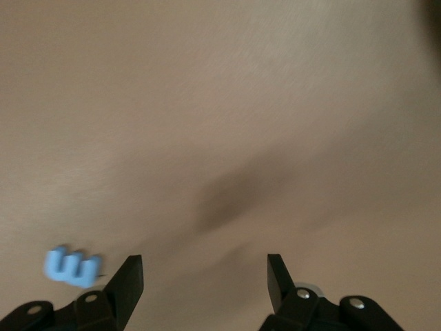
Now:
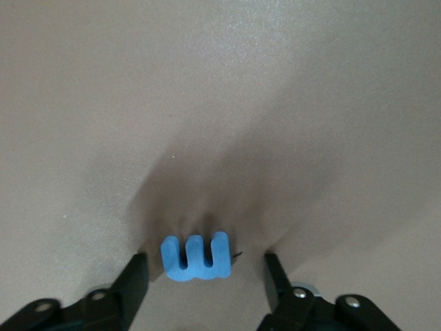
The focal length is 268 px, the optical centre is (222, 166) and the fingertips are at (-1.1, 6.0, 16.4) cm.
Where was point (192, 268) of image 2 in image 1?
[62, 274]
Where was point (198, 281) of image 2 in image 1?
[65, 283]
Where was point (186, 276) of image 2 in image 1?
[57, 278]
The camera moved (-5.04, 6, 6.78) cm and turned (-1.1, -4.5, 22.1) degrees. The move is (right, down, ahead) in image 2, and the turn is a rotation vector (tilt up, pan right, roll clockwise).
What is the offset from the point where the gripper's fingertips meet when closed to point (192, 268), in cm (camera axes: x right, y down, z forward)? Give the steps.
Same point in image 1: (62, 274)
Lens distortion: small
Corrected for the turn = (62, 274) rotated by (1.1, 4.5, -22.1) degrees = (138, 310)
Parallax in x = 138 - 192 = -54 px
Pixels from centre = 138 - 222 = -84 px
Depth = (focal length * move right - pixels from centre * move ahead) / parallax = (268 * (-5.04) - (-84) * 6.78) / (-54) = (-1350.72 - (-569.52)) / (-54) = -781.2 / (-54) = 14.5 cm
Right of the camera = (x - centre x) * depth / focal length = (192 - 222) * 14.5 / 268 = -1.6 cm
Down from the camera = (y - centre y) * depth / focal length = (268 - 166) * 14.5 / 268 = 5.5 cm
From the fingertips = (right, down, depth) - fingertips = (-1.6, 5.5, 14.5) - (-1.1, 6.0, 16.4) = (-0.5, -0.5, -1.9) cm
Between the fingers? yes
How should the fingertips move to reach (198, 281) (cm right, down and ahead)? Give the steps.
Same point in image 1: (65, 283)
Lens distortion: small
Corrected for the turn = (65, 283) rotated by (1.1, 4.5, -22.1) degrees = (144, 317)
Parallax in x = 144 - 198 = -54 px
Pixels from centre = 144 - 222 = -78 px
Depth = (focal length * move right - pixels from centre * move ahead) / parallax = (268 * (-5.04) - (-78) * 6.78) / (-54) = (-1350.72 - (-528.84)) / (-54) = -821.88 / (-54) = 15.2 cm
Right of the camera = (x - centre x) * depth / focal length = (198 - 222) * 15.2 / 268 = -1.4 cm
Down from the camera = (y - centre y) * depth / focal length = (281 - 166) * 15.2 / 268 = 6.5 cm
From the fingertips = (right, down, depth) - fingertips = (-1.4, 6.5, 15.2) - (-1.1, 6.0, 16.4) = (-0.3, 0.5, -1.2) cm
Between the fingers? yes
